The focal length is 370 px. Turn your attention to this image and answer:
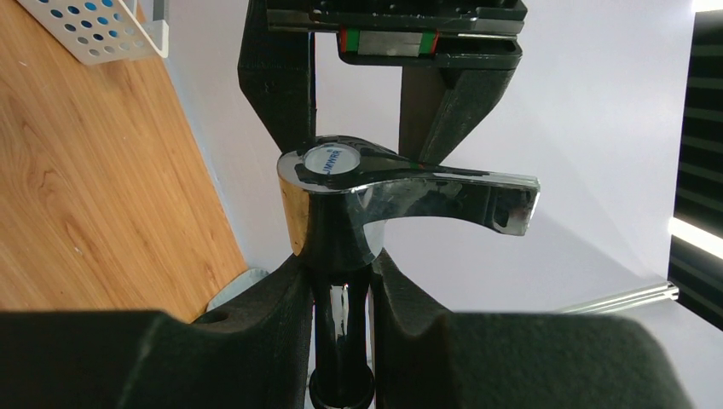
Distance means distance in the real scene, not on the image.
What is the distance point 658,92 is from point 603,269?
40.5 centimetres

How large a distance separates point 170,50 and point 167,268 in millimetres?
366

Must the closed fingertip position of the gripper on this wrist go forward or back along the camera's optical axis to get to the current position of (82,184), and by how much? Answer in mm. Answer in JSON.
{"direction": "forward", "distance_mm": 192}

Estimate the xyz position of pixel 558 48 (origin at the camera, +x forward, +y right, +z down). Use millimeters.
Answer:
(658, 362, -280)

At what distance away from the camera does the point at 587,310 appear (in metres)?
0.880

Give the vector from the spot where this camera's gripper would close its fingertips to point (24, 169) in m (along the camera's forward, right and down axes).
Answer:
(0.135, -0.255, -0.045)

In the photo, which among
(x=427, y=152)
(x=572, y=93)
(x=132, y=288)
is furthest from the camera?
(x=572, y=93)

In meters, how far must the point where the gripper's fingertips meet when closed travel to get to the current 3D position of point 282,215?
0.591

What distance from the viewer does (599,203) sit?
792 millimetres

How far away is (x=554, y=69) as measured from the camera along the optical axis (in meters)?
0.671

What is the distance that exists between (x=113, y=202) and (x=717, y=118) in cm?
238.1

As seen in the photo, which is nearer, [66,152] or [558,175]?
[66,152]

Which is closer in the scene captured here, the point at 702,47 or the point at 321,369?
the point at 321,369

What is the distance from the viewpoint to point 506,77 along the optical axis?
4.91 inches

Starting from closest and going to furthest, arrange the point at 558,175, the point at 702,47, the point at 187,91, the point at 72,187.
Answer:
the point at 72,187 < the point at 187,91 < the point at 558,175 < the point at 702,47

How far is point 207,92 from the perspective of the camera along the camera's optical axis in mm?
622

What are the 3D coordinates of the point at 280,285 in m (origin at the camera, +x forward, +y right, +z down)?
(0.097, -0.020, 0.022)

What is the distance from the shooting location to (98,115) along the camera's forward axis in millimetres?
390

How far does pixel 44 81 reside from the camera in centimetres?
32.7

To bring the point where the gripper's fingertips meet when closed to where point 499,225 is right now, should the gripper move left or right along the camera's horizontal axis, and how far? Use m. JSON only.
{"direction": "right", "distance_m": 0.044}

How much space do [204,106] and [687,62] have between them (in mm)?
909

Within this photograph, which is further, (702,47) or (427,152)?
(702,47)

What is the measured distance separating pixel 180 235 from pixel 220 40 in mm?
325

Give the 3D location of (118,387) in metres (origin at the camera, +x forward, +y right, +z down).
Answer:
(0.030, -0.020, 0.015)

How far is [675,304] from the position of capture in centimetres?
85.2

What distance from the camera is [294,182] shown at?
0.093 metres

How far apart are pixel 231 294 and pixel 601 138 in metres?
0.769
